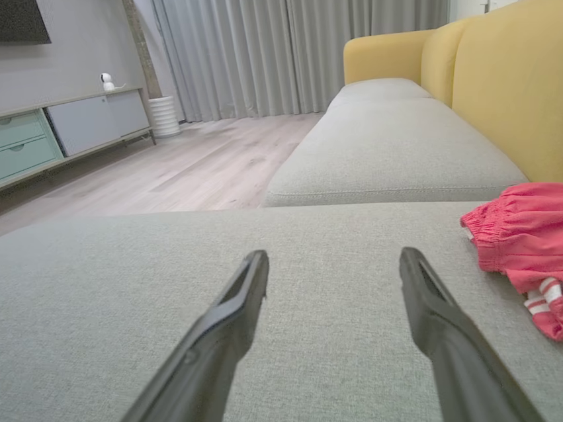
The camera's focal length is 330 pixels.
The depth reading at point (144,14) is 12 feet.
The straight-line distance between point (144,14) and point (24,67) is 5 feet.
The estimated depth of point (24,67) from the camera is 8 feet.
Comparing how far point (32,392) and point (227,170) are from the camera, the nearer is point (32,392).
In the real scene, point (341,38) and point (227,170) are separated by 7 feet, point to point.
